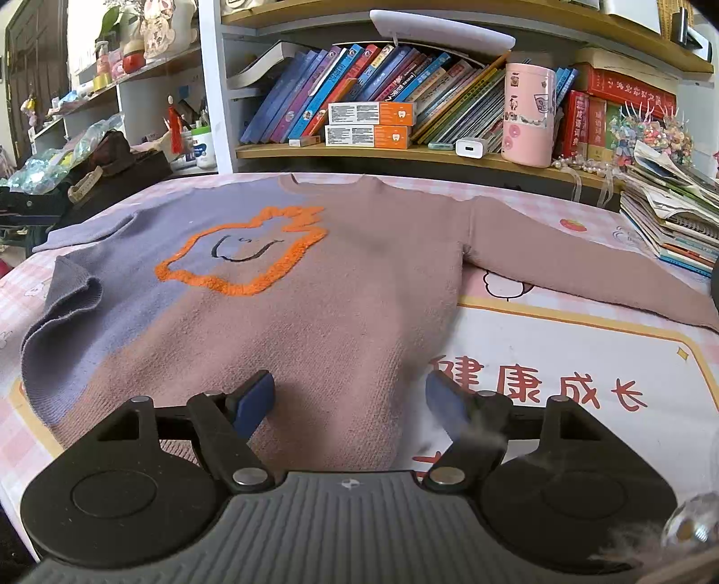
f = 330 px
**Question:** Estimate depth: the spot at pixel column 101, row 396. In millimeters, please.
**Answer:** 133 millimeters

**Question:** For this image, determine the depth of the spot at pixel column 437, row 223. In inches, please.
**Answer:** 12 inches

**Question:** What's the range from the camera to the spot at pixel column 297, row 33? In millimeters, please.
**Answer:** 537 millimeters

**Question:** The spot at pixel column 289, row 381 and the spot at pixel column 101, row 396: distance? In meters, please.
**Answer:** 0.10 meters

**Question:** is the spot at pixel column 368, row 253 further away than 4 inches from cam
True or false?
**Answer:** true

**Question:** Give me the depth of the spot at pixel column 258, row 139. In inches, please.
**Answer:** 25 inches

